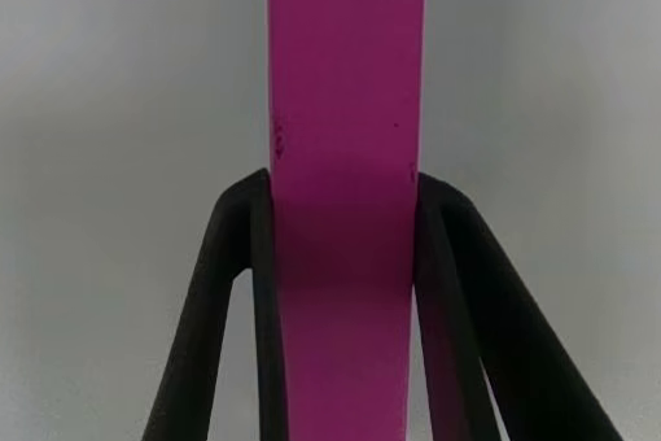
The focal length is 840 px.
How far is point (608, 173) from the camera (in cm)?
14.4
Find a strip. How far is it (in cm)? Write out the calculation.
Location: (346, 34)
Endpoints: (271, 164), (416, 164)
Size in the image = 416 - 271 = 145 px
Actual size ≈ 2.0 cm
Distance = focal length × actual size / size in the image = 840 × 2.0 / 145 = 11.6 cm
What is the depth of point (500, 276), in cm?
10.4
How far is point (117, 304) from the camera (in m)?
0.15
